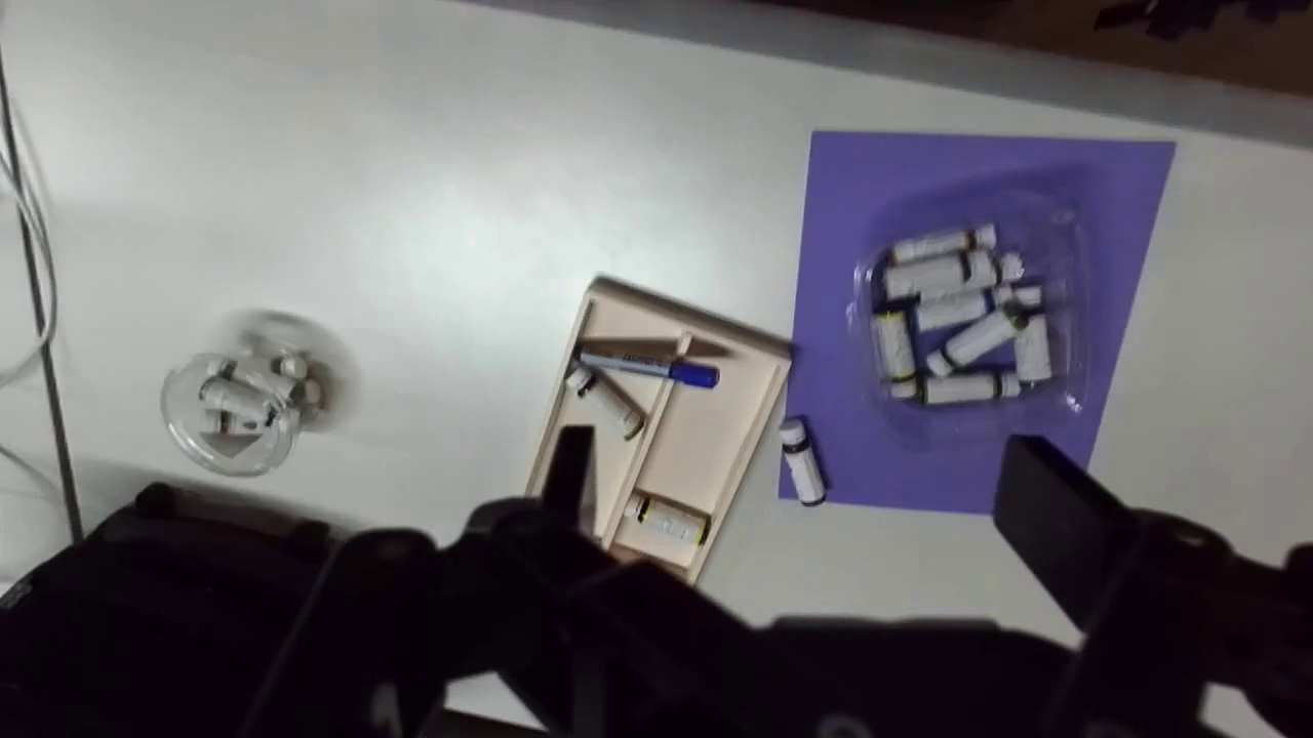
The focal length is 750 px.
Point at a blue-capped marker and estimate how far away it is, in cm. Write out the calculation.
Pixel: (694, 375)
Edge pixels: (579, 352), (718, 379)
Size in the image = √((718 − 579)² + (379 − 352)²) = 142 px
True size ≈ 12.2 cm
Depth = focal length × true size / size in the image = 750 × 12.2 / 142 = 64.4 cm
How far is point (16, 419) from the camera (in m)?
0.762
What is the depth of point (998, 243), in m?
0.584
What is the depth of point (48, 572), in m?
0.714
